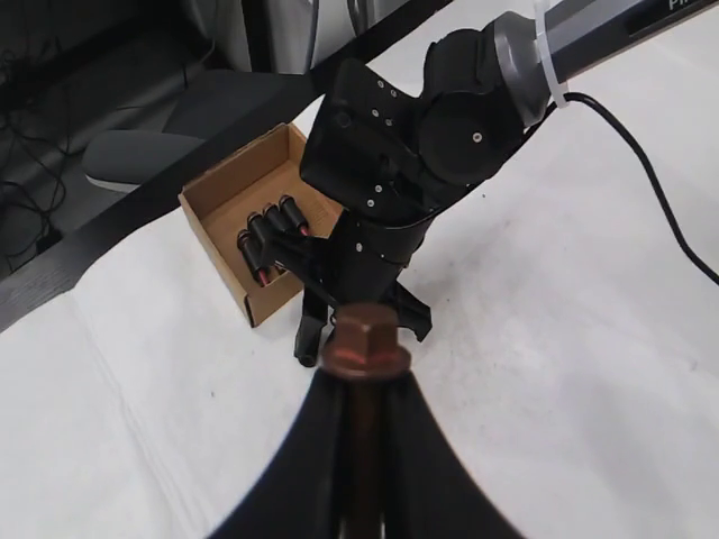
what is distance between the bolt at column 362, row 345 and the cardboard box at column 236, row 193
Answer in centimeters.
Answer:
My estimate is 49.2cm.
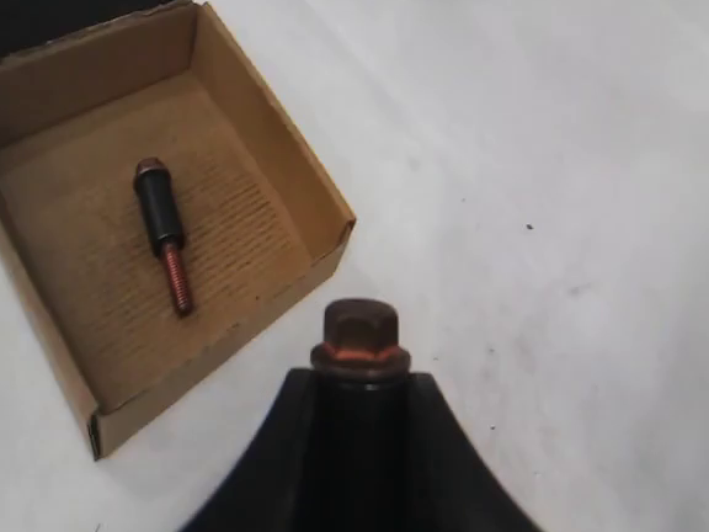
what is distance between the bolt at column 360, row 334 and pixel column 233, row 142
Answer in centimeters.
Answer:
My estimate is 24.9cm.
